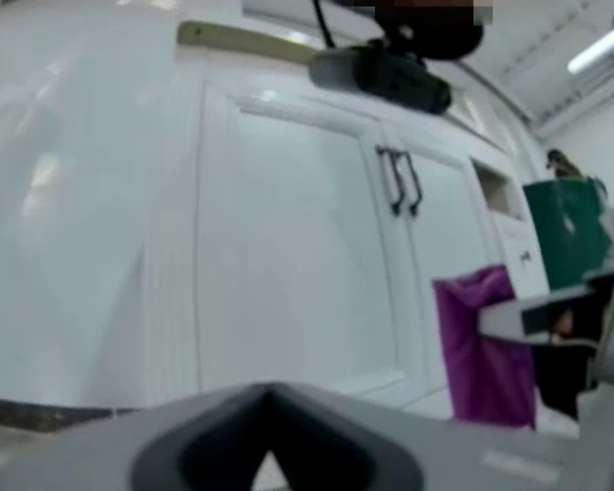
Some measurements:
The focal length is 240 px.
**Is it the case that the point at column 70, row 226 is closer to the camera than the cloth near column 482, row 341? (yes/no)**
No

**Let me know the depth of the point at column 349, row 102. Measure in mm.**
391 millimeters

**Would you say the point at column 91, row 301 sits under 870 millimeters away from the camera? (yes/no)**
Yes

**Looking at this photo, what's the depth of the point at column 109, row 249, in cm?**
55.6 centimeters

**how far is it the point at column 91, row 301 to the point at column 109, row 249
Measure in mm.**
158 millimeters

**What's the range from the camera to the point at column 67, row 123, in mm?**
589 millimeters

